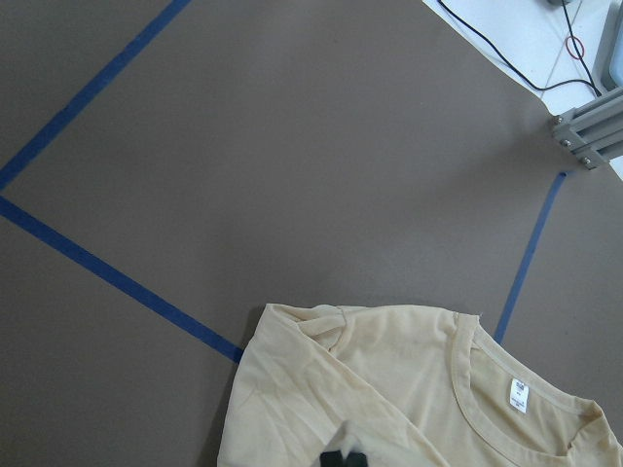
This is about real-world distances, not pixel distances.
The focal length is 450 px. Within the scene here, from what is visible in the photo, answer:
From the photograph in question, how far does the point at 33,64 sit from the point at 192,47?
115mm

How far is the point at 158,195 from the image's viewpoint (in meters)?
0.329

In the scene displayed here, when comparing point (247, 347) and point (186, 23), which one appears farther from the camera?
point (186, 23)

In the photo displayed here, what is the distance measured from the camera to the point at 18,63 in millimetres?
314

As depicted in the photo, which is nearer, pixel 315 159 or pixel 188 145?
pixel 188 145

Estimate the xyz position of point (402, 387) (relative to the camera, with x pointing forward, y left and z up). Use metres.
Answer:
(0.365, -0.073, -0.122)

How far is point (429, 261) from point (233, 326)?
0.185 meters

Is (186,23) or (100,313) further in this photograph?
(186,23)

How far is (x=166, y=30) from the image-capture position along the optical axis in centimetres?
36.0

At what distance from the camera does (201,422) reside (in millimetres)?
307

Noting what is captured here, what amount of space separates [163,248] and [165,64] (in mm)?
147

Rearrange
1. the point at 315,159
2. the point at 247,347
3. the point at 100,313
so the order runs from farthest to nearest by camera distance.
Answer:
the point at 315,159, the point at 247,347, the point at 100,313

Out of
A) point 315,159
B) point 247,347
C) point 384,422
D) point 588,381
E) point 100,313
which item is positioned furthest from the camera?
point 588,381

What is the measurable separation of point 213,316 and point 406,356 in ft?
0.529

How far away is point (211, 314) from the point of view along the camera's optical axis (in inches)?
12.80

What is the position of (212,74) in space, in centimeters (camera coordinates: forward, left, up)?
(36.7, 8.0, 13.1)

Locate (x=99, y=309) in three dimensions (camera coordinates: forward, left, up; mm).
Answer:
(299, 140, -49)

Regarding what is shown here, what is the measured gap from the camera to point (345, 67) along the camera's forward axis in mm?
418

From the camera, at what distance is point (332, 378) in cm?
34.2

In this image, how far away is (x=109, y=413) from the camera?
288 mm

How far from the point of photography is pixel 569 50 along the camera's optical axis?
721mm

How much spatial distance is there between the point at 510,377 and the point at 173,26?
0.418 m

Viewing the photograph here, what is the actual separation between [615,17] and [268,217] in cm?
80.8
